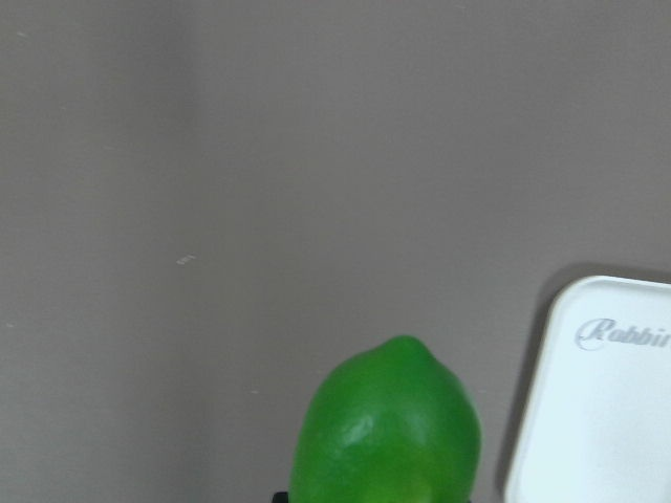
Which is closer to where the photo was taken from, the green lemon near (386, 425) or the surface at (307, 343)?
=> The green lemon near (386, 425), I think.
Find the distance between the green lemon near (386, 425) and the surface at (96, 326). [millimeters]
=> Roughly 312 millimeters in a straight line.
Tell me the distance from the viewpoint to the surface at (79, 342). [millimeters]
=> Roughly 381 millimeters from the viewpoint.
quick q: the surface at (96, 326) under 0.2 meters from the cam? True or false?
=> False
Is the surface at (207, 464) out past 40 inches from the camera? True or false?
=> False
